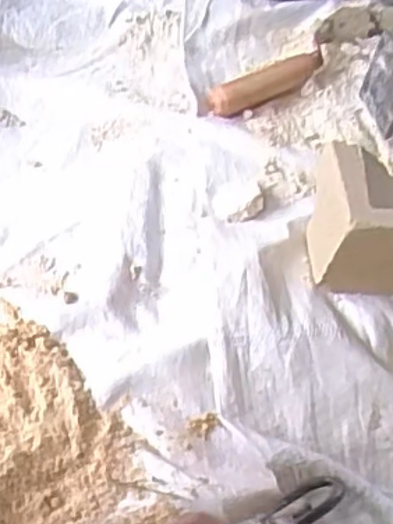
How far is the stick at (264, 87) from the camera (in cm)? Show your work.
Edges: (208, 108), (322, 61)
Actual size: about 13.5 cm
Apparent size = sqrt((322 - 208)^2 + (108 - 61)^2) = 123 px
Focal length: about 790 px
Distance from the camera = focal length * actual size / apparent size = 790 * 13.5 / 123 = 86.7 cm
